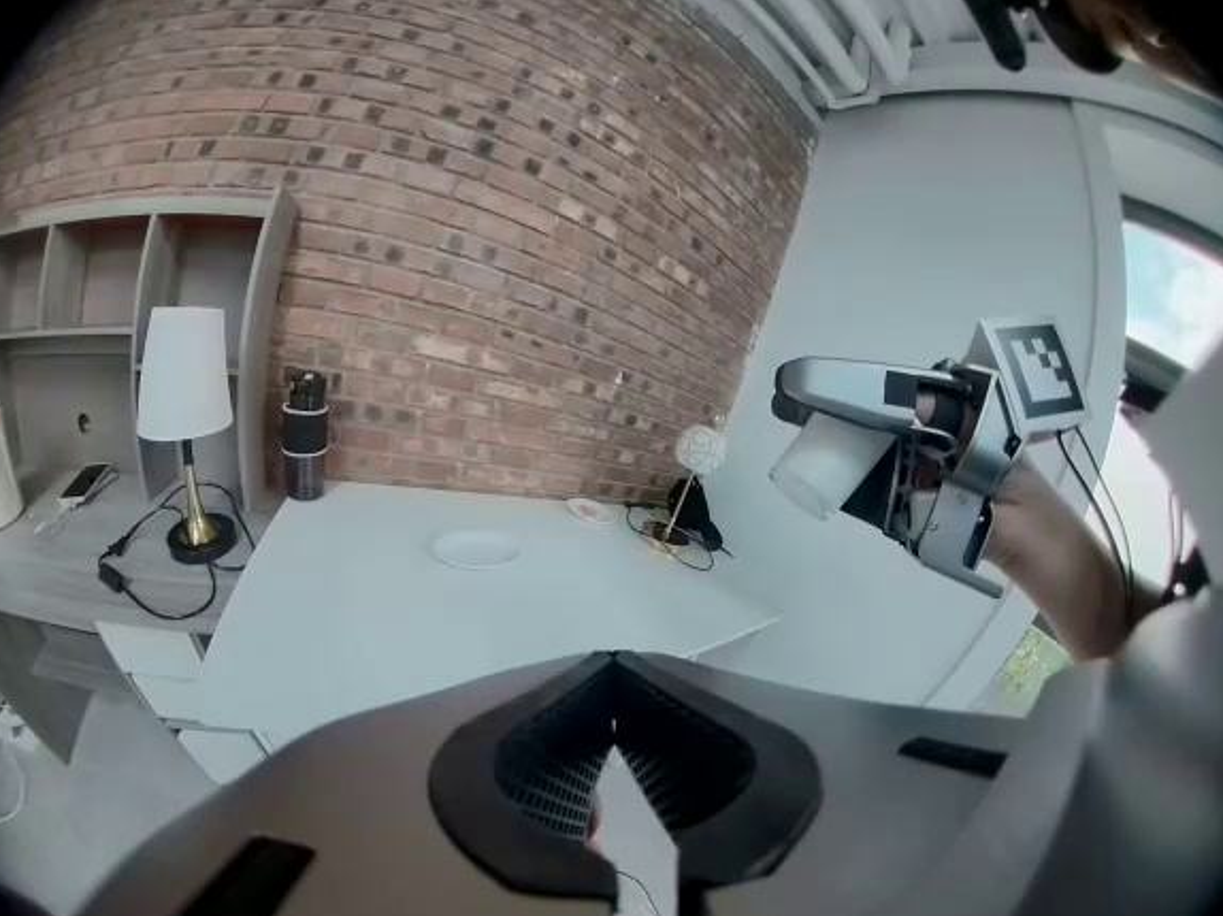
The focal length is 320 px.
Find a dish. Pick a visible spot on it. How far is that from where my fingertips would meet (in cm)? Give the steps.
Where the fingertips would meet: pixel (631, 647), depth ~ 11.0 cm
Dish: pixel (480, 550), depth ~ 60.5 cm
Ahead = object depth - fingertip depth = 60.5 - 11.0 = 49.5 cm
Right of the fingertips ~ -26.2 cm
Down from the fingertips ~ 4.7 cm
Total distance = sqrt(ahead**2 + right**2 + down**2) = sqrt(49.5**2 + (-26.2)**2 + 4.7**2) = 56.2 cm
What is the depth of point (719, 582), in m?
0.816
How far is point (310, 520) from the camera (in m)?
0.480
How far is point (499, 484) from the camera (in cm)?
86.4
